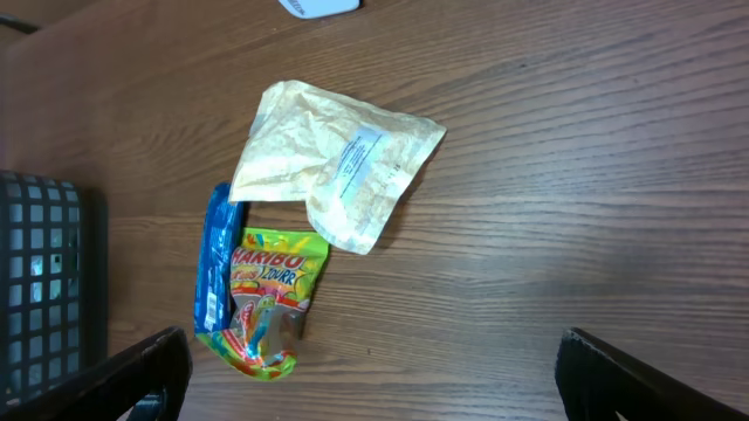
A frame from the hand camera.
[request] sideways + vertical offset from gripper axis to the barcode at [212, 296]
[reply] 20 cm to the left, then 22 cm down
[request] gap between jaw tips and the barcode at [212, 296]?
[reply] 42 cm
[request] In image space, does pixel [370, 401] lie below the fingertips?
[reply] yes
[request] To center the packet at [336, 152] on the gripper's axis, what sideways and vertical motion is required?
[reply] 4 cm to the left, then 3 cm down
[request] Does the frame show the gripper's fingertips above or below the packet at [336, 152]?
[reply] below
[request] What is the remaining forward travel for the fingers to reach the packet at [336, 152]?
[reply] 28 cm
